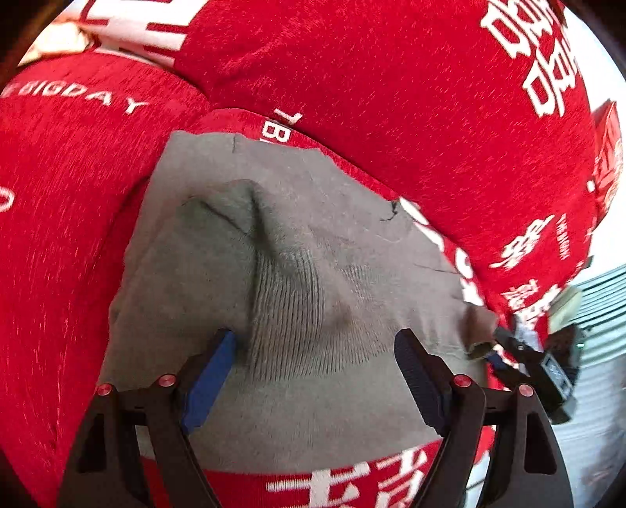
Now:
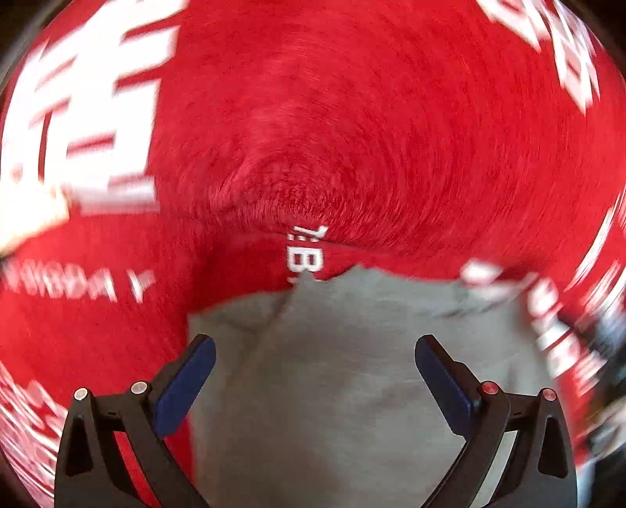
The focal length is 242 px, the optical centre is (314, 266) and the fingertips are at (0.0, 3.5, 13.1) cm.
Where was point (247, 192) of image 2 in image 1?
[256, 66]
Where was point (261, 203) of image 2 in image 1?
[261, 79]
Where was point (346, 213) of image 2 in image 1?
[323, 105]
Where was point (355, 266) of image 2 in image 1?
[314, 151]
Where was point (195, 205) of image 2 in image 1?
[202, 70]
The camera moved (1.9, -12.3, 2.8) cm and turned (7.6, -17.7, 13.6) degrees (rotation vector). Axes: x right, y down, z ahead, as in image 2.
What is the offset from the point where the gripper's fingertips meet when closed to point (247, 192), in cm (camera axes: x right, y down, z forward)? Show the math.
In image 1: (256, 66)
Lens distortion: too large to triangulate
Depth by eye: about 18.1 cm
Right of the camera: about -5.4 cm
Down from the camera: about -5.8 cm
From the fingertips = (right, down, depth) - fingertips = (-5.4, -5.8, 18.1) - (0.0, 3.5, 13.1) = (-5.4, -9.3, 5.0) cm
Would the fingertips close on that exact spot? no
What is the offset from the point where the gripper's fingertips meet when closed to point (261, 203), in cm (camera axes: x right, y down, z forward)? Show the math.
In image 1: (261, 79)
Lens distortion: too large to triangulate
Depth by eye: about 18.7 cm
Right of the camera: about -4.3 cm
Down from the camera: about -5.1 cm
From the fingertips = (right, down, depth) - fingertips = (-4.3, -5.1, 18.7) - (0.0, 3.5, 13.1) = (-4.3, -8.6, 5.6) cm
Would the fingertips close on that exact spot? no
